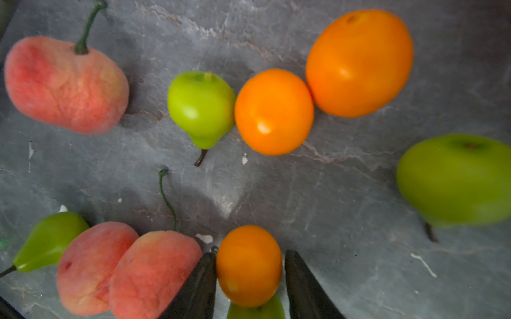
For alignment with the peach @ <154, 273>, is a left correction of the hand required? yes
